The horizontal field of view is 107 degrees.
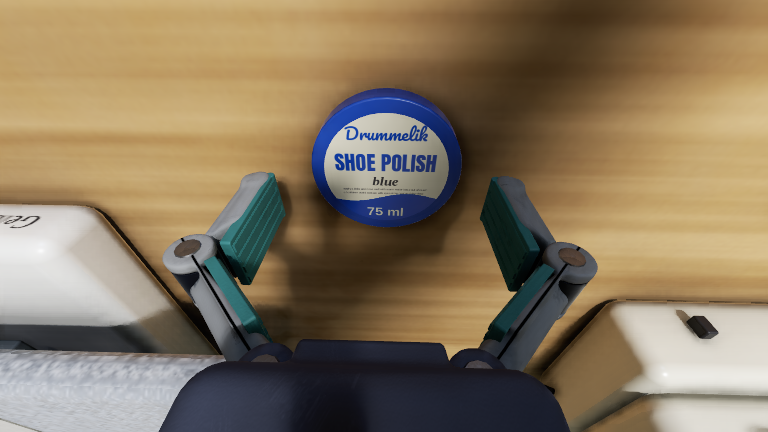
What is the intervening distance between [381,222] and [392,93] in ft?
0.240

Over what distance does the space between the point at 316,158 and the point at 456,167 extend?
7.1 centimetres

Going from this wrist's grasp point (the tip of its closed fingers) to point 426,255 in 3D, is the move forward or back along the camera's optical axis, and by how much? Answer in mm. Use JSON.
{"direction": "forward", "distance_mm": 73}

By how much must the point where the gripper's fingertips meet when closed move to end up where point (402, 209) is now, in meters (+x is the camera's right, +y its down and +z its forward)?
(0.011, 0.006, 0.028)

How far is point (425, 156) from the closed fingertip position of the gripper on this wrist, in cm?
2.9

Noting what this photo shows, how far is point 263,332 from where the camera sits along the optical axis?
0.081 meters

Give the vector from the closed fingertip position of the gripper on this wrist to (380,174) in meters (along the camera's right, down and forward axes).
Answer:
(-0.001, -0.012, 0.013)

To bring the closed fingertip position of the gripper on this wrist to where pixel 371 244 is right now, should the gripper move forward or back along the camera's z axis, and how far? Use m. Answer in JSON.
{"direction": "forward", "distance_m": 0.067}

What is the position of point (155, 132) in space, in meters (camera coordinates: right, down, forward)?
(-0.120, -0.044, 0.152)

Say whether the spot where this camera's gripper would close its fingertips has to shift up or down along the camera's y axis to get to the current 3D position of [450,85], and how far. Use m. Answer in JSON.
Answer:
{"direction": "up", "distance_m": 0.050}

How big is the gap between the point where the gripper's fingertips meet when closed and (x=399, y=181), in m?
0.020

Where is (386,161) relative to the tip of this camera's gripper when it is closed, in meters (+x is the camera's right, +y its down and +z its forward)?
(0.002, -0.018, 0.008)

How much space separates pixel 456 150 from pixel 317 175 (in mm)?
72

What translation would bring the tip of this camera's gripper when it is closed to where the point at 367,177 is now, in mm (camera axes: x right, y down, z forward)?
(-8, -10, 15)

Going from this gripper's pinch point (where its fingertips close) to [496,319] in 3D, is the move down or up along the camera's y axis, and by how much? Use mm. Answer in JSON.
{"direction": "down", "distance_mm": 37}

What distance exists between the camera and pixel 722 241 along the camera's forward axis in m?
0.193

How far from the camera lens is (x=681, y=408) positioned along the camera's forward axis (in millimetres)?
188

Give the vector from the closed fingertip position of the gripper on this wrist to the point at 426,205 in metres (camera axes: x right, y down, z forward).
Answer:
(0.025, 0.004, 0.026)

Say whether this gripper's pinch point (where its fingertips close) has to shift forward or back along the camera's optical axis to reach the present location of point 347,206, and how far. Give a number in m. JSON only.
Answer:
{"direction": "forward", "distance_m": 0.028}

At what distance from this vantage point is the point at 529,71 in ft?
0.420
